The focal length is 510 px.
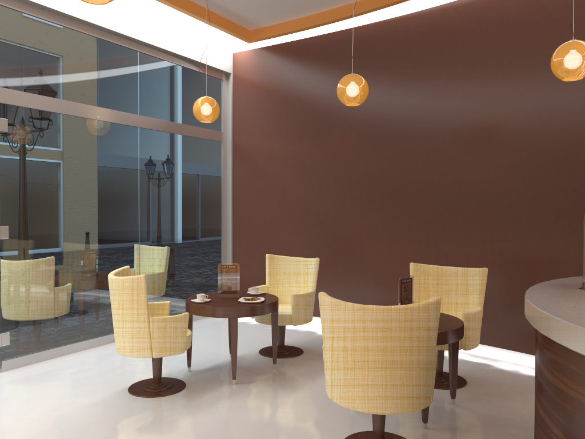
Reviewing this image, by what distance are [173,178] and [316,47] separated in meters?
2.54

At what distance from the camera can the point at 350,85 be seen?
4584 millimetres

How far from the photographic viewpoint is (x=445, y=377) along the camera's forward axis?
452 centimetres

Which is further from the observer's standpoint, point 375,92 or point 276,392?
point 375,92

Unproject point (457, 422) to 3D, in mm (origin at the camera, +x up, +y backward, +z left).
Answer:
(-1455, -3630, -1185)

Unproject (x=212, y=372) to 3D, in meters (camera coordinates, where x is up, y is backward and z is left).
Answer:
(-1.43, -4.72, 0.75)

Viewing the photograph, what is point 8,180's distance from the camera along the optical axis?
4.75 meters

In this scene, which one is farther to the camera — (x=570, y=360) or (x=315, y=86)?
(x=315, y=86)

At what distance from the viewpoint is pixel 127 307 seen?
3967mm

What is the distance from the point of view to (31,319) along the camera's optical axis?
4955 millimetres

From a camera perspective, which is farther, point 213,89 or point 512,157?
point 213,89

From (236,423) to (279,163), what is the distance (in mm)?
4065

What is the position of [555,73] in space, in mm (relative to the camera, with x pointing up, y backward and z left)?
(1091, -3788, -1967)

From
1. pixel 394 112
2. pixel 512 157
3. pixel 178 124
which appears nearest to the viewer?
pixel 512 157

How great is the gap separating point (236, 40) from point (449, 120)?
326 centimetres

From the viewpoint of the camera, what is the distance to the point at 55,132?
16.9 ft

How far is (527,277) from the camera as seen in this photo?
5005 mm

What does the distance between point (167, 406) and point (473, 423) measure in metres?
2.28

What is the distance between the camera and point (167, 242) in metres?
6.48

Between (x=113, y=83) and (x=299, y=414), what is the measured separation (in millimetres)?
4140

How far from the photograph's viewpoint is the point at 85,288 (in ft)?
17.9

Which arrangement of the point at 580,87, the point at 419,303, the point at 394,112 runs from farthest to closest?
the point at 394,112 → the point at 580,87 → the point at 419,303

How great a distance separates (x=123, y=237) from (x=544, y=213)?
177 inches
